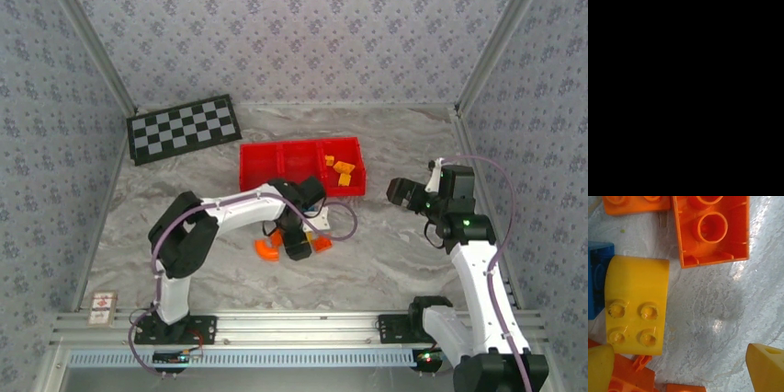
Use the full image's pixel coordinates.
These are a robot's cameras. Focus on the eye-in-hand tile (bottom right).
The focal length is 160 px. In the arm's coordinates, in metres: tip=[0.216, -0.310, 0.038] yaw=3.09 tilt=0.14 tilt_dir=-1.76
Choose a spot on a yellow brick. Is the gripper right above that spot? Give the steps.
Yellow brick: pixel (637, 311)
Going straight down, the gripper lands at: (678, 333)
Gap right in the picture ≈ -0.022 m
Gap up in the picture ≈ 0.027 m
Picture right, in the arm's axes = (cos(yaw), sin(yaw)) = (cos(3.09), sin(3.09)) = (-0.999, 0.052)
Picture up, in the arm's axes = (-sin(yaw), cos(yaw)) = (-0.052, -0.999)
Move = gap right * picture right + gap up * picture up = -0.022 * (-0.999, 0.052) + 0.027 * (-0.052, -0.999) = (0.021, -0.028) m
Goal = tip + move = (0.216, -0.310) + (0.021, -0.028) = (0.237, -0.338) m
Length of the move = sqrt(0.021^2 + (-0.028)^2) = 0.035 m
Lined up (within 0.02 m)? 0.035 >= 0.02, so no
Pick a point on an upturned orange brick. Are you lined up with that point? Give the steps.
Upturned orange brick: pixel (710, 227)
Going straight down, the gripper lands at: (678, 333)
Gap right in the picture ≈ 0.016 m
Gap up in the picture ≈ 0.068 m
Picture right, in the arm's axes = (cos(yaw), sin(yaw)) = (cos(3.09), sin(3.09)) = (-0.999, 0.052)
Picture up, in the arm's axes = (-sin(yaw), cos(yaw)) = (-0.052, -0.999)
Move = gap right * picture right + gap up * picture up = 0.016 * (-0.999, 0.052) + 0.068 * (-0.052, -0.999) = (-0.020, -0.067) m
Goal = tip + move = (0.216, -0.310) + (-0.020, -0.067) = (0.196, -0.377) m
Length of the move = sqrt((-0.020)^2 + (-0.067)^2) = 0.070 m
Lined up (within 0.02 m)? 0.070 >= 0.02, so no
